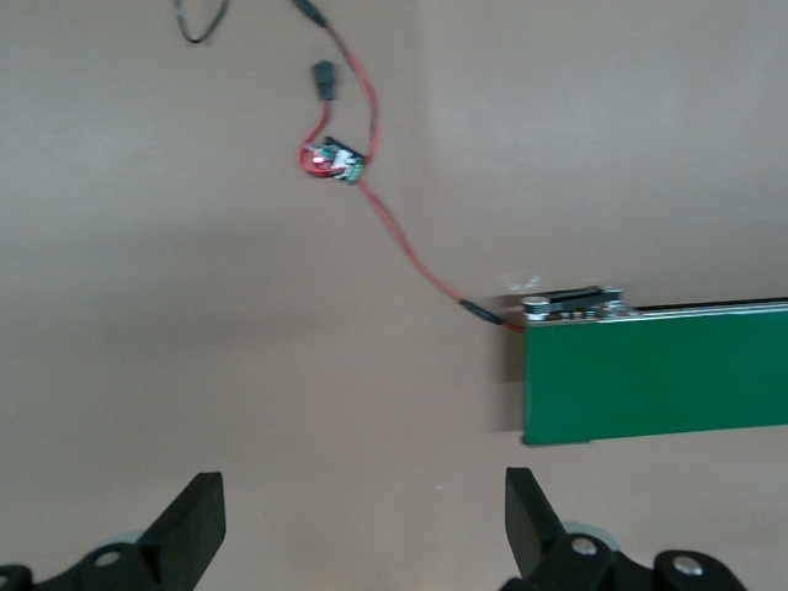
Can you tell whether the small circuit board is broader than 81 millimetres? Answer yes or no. no
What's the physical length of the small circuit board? 57 millimetres
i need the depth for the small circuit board 523 millimetres
